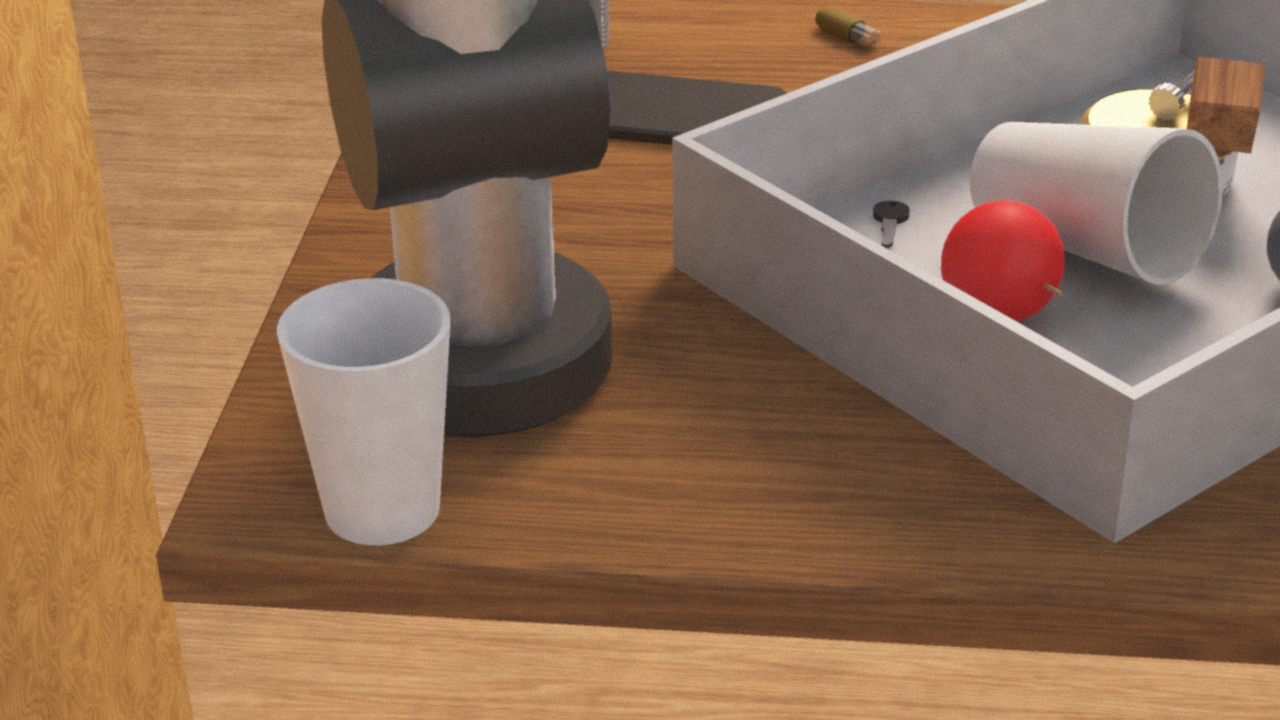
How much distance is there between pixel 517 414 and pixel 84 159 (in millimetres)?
642

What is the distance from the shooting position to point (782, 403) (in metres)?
1.018

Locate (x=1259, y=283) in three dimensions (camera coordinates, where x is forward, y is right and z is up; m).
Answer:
(1.096, 0.315, 0.039)

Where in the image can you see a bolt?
(1170, 98)

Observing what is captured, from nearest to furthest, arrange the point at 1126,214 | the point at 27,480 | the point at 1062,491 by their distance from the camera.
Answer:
the point at 1062,491 < the point at 1126,214 < the point at 27,480

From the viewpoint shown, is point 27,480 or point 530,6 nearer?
point 530,6

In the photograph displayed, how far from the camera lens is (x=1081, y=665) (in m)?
1.900

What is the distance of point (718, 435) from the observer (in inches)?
39.25

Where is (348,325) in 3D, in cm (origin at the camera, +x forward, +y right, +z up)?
(93.4, -12.6, 1.5)

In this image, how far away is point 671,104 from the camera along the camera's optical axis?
4.135 feet

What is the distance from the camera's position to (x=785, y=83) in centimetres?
130.0

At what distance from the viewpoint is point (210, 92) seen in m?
2.865

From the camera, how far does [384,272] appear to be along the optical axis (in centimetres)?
105.5

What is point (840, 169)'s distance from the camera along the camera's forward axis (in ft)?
3.823

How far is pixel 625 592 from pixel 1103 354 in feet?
0.925

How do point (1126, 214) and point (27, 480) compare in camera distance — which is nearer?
point (1126, 214)

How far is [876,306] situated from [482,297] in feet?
0.598

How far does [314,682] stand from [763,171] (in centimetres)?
92.6
